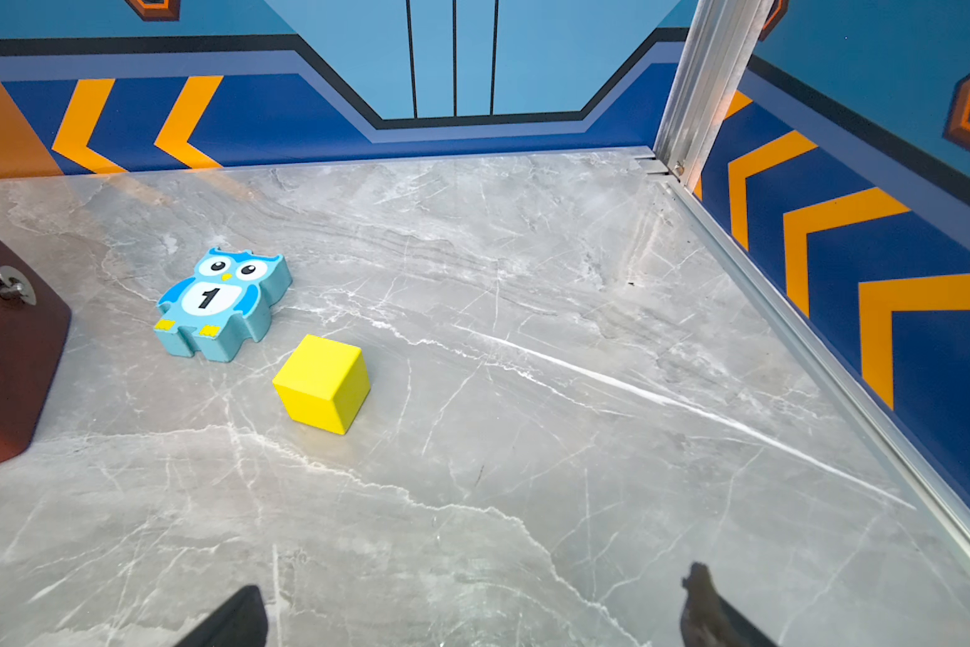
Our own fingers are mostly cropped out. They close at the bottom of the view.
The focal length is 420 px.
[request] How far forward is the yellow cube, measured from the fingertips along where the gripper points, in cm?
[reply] Approximately 10.1 centimetres
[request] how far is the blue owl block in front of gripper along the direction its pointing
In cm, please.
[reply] Approximately 15.7 centimetres
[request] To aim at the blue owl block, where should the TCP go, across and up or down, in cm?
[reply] Left 14.0 centimetres; up 1.5 centimetres
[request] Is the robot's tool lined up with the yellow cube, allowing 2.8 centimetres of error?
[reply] Nope
